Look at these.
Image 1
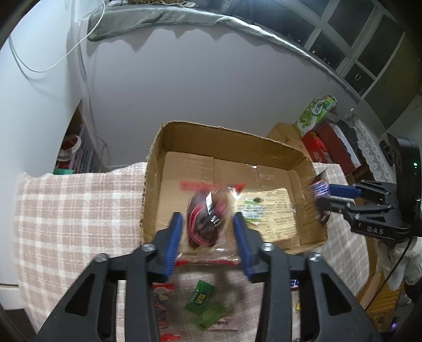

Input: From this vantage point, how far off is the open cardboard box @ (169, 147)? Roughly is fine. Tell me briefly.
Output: 9 inches, roughly.
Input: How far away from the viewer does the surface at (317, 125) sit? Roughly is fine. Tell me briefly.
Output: Somewhere near 28 inches.
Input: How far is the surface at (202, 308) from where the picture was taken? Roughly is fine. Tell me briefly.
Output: 6 inches or so.
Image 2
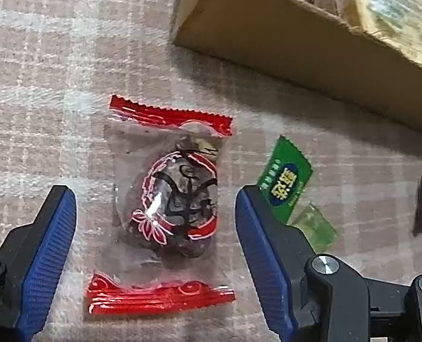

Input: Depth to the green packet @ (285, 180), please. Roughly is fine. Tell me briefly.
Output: I'd say 7 inches.
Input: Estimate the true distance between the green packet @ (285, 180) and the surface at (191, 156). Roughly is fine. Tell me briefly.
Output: Roughly 2 inches in a straight line.
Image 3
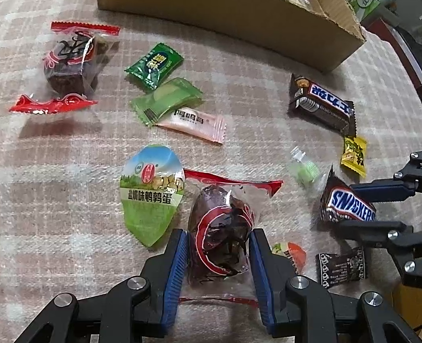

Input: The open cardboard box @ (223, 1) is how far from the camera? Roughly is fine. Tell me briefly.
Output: The depth is 6 inches.
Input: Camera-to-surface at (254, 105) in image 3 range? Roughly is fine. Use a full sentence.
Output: The camera is 7 inches from the surface at (254, 105) in image 3.
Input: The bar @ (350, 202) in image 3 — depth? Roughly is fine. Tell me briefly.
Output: 6 inches.
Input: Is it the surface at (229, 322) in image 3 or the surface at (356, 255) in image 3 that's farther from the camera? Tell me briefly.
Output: The surface at (356, 255) in image 3 is deeper.
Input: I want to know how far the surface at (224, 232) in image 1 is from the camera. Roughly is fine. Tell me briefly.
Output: The depth is 5 inches.
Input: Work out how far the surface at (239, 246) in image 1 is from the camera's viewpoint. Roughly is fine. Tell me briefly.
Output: Maybe 3 inches.
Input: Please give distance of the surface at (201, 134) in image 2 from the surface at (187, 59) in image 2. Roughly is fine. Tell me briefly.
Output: It comes to 2 inches.
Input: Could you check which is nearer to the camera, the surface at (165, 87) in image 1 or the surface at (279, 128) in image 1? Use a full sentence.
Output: The surface at (165, 87) in image 1 is closer to the camera.
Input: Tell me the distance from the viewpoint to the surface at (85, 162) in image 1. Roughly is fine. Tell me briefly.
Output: About 22 inches from the camera.
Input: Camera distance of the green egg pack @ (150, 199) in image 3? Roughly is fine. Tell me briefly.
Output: 5 inches.
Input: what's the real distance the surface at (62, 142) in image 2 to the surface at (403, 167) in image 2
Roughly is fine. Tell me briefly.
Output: Roughly 8 inches.
